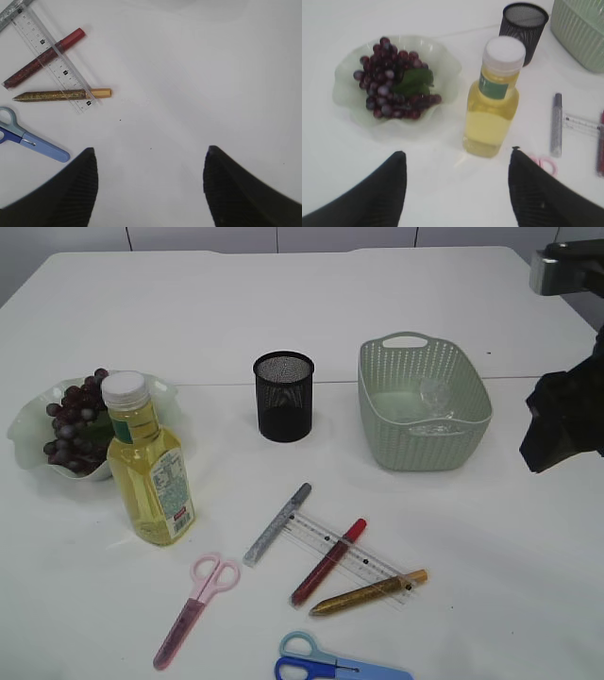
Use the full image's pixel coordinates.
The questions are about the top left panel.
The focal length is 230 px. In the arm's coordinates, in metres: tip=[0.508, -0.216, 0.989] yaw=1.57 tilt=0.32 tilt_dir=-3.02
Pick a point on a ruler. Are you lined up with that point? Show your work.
Ruler: pixel (52, 62)
Spot straight below the gripper: (152, 107)
Error right in the image ≈ -0.135 m
Error up in the image ≈ 0.061 m
Image right, in the arm's axes = (cos(yaw), sin(yaw)) = (cos(1.57), sin(1.57)) = (0.001, 1.000)
Image up, in the arm's axes = (-sin(yaw), cos(yaw)) = (-1.000, 0.001)
Move = error right · image right + error up · image up = -0.135 · (0.001, 1.000) + 0.061 · (-1.000, 0.001) = (-0.061, -0.135) m
New position = tip + move = (0.508, -0.216) + (-0.061, -0.135) = (0.447, -0.351) m
Distance to move = √((-0.061)² + (-0.135)²) = 0.148 m
Lined up (within 0.02 m)? 0.148 ≥ 0.02, so no
